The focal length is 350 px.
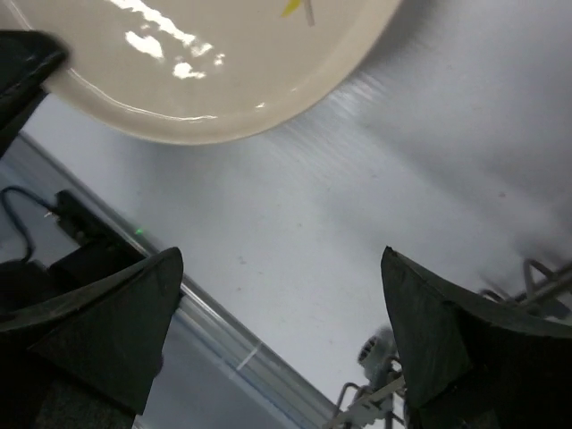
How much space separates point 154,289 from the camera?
0.120m

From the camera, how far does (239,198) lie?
0.951 ft

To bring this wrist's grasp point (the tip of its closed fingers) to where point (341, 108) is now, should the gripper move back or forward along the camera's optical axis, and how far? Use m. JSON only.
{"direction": "forward", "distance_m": 0.065}

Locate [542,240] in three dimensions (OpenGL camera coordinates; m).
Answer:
(0.142, -0.016, -0.198)

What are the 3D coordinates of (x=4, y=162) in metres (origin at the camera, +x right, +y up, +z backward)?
(-0.372, 0.065, -0.447)

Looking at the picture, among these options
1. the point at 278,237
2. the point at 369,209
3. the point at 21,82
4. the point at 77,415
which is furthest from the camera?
the point at 278,237

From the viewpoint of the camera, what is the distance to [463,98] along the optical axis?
0.182 metres

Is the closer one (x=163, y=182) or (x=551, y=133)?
(x=551, y=133)

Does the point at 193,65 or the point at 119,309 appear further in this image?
the point at 193,65

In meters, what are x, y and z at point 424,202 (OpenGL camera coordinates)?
(0.082, 0.007, -0.219)

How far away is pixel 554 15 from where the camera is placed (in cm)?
15.1

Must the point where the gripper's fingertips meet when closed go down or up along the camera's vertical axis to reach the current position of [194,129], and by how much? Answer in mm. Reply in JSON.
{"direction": "up", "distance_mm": 59}

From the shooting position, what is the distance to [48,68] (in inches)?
6.49

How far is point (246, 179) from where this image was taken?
27.6 cm

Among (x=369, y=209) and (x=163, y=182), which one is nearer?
(x=369, y=209)

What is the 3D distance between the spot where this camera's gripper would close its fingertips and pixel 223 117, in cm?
7.1

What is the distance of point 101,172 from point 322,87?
0.299 m

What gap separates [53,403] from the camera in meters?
0.073

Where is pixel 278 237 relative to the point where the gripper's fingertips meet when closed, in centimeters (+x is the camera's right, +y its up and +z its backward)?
(-0.7, -0.2, -14.1)

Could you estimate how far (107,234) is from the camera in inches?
16.01

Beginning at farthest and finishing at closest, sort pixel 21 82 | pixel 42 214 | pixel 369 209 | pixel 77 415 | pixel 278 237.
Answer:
1. pixel 42 214
2. pixel 278 237
3. pixel 369 209
4. pixel 21 82
5. pixel 77 415

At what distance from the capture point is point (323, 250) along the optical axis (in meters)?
0.276

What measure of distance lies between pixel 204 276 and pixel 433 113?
27.3 centimetres

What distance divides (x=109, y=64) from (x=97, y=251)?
0.291m

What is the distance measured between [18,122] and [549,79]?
0.265 m

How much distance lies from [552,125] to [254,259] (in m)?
0.236

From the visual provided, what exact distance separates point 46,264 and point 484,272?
1.973 ft
